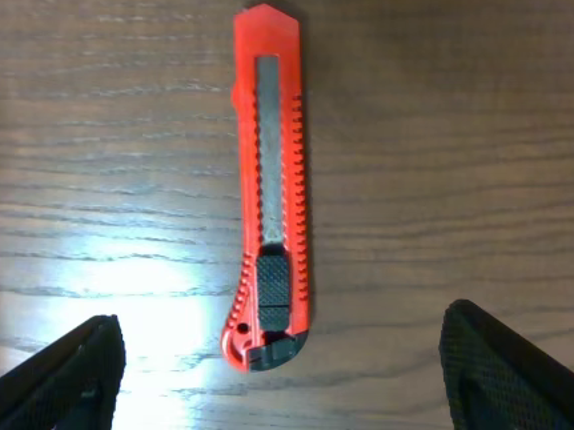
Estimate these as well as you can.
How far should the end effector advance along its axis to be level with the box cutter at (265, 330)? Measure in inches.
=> 2.8 inches
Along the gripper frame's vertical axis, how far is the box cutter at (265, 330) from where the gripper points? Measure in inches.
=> down: 2.4 inches
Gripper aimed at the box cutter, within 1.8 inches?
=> no
